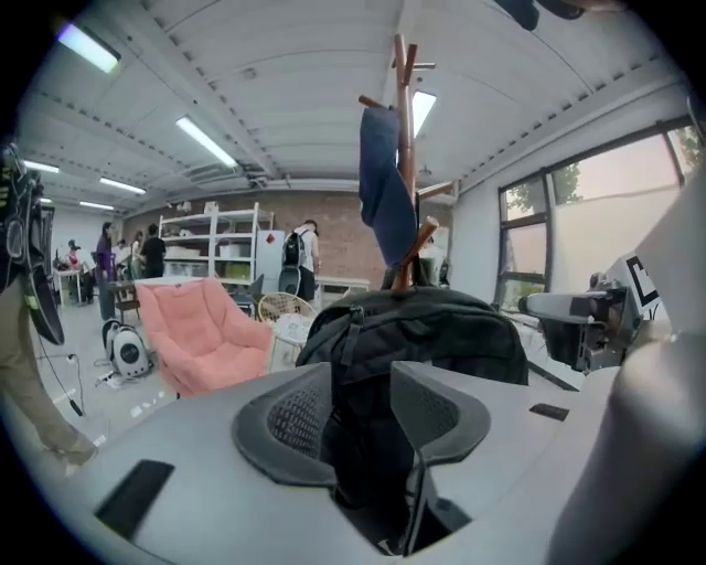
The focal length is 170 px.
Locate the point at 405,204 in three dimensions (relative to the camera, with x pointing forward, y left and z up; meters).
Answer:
(0.193, -0.061, 0.096)

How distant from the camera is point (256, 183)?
2821 millimetres

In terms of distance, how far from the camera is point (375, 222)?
23.6 centimetres

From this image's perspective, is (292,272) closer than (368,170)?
No

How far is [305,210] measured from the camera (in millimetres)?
3144

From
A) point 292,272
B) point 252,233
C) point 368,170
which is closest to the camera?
point 368,170

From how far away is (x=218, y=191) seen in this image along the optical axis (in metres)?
2.926

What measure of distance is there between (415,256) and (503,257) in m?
3.124

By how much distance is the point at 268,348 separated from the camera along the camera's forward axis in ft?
3.244

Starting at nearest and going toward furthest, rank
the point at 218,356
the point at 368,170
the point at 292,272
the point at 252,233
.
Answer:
the point at 368,170, the point at 218,356, the point at 292,272, the point at 252,233

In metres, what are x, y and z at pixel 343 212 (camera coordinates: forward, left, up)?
(3.194, 0.254, 1.391)

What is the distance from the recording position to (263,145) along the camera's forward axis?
2.029 meters

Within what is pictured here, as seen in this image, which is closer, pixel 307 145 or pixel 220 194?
pixel 307 145

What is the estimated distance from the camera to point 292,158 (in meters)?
2.487

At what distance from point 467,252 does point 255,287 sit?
147.11 inches

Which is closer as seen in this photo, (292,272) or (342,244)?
(292,272)

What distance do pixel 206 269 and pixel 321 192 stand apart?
277.9cm

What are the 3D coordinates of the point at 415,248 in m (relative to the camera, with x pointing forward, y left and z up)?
(0.219, -0.081, 0.045)

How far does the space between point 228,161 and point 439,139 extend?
3.099 meters

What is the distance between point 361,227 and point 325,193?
3.333 feet

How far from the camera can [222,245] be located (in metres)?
2.698

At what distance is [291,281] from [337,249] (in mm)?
1455

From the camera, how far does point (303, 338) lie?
3.790ft
